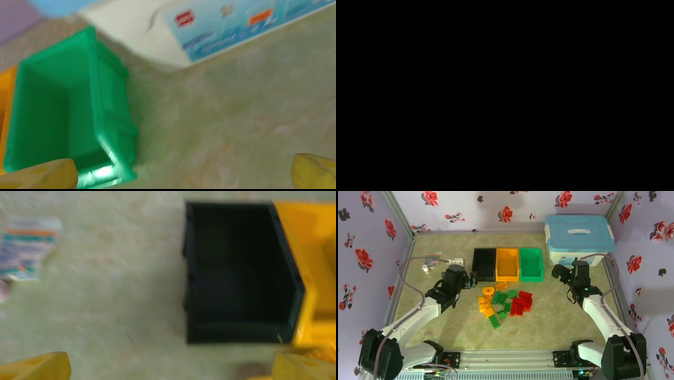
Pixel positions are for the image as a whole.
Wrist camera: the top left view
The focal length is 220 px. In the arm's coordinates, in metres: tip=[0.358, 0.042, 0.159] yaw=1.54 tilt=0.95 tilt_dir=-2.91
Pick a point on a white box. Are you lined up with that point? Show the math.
White box: pixel (222, 15)
Where the gripper would land if lowered vertically: (234, 179)
Offset right in the image ≈ 0.020 m (as if seen from straight overhead; perspective puts the point's pixel left of the landing spot)
Offset up in the image ≈ 0.137 m
Image right, in the arm's axes = (cos(yaw), sin(yaw)) = (cos(1.54), sin(1.54)) = (0.031, 1.000)
Image up, in the arm's axes = (-sin(yaw), cos(yaw)) = (-1.000, 0.031)
Move = offset right × image right + offset up × image up = 0.020 × (0.031, 1.000) + 0.137 × (-1.000, 0.031) = (-0.136, 0.024) m
Goal = tip + move = (0.358, 0.042) + (-0.136, 0.024) = (0.222, 0.066) m
Length of the move = √((-0.136)² + 0.024²) = 0.138 m
Lined up (within 0.02 m)? 0.138 ≥ 0.02, so no
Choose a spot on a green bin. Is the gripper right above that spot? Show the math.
Green bin: pixel (61, 109)
Where the gripper would land if lowered vertically: (234, 179)
Offset right in the image ≈ -0.230 m
Offset up in the image ≈ 0.099 m
Image right, in the arm's axes = (cos(yaw), sin(yaw)) = (cos(1.54), sin(1.54)) = (0.031, 1.000)
Image up, in the arm's axes = (-sin(yaw), cos(yaw)) = (-1.000, 0.031)
Move = offset right × image right + offset up × image up = -0.230 × (0.031, 1.000) + 0.099 × (-1.000, 0.031) = (-0.106, -0.227) m
Goal = tip + move = (0.358, 0.042) + (-0.106, -0.227) = (0.252, -0.185) m
Length of the move = √((-0.106)² + (-0.227)²) = 0.251 m
Lined up (within 0.02 m)? 0.251 ≥ 0.02, so no
